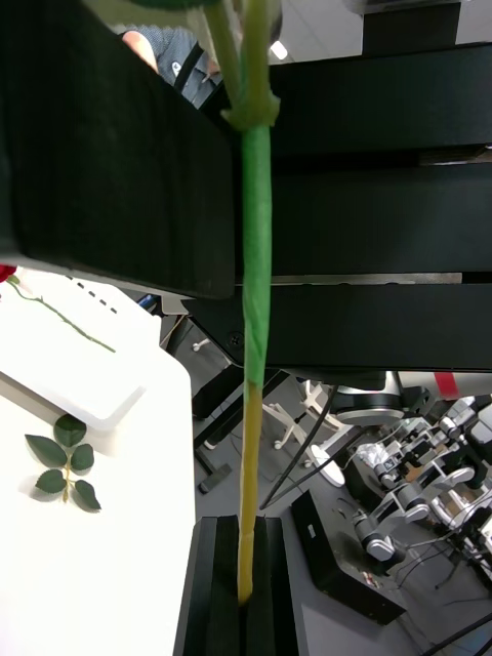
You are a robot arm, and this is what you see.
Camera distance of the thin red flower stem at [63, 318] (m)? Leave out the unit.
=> 0.738
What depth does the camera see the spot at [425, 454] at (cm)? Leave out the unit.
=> 271.0
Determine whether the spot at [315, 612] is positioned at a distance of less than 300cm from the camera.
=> yep
